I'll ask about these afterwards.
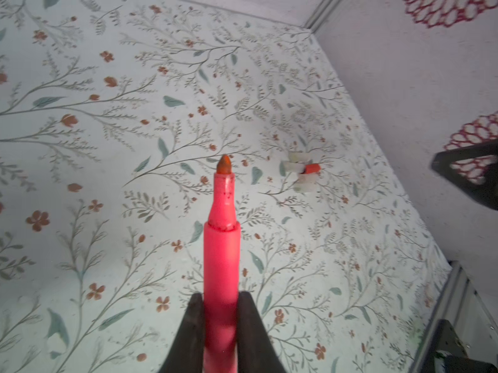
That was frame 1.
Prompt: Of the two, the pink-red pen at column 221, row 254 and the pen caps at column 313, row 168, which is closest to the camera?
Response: The pink-red pen.

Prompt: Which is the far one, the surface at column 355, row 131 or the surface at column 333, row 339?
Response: The surface at column 355, row 131.

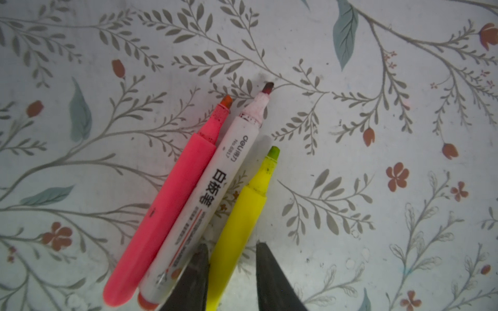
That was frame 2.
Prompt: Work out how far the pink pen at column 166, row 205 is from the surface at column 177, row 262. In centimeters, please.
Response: 2.9 centimetres.

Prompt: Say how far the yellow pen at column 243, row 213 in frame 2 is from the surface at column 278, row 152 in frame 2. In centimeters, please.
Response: 3.7 centimetres.

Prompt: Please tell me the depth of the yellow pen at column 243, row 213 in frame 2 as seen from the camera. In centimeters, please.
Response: 9.2 centimetres.

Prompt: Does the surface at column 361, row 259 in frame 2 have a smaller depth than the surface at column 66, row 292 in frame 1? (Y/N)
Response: Y.

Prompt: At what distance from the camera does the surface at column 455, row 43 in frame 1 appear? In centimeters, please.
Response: 51.1 centimetres.

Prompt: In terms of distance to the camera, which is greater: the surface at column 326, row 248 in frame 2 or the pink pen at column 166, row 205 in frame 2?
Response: The surface at column 326, row 248 in frame 2.

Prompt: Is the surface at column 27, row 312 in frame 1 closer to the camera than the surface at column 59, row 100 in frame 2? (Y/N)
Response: N.

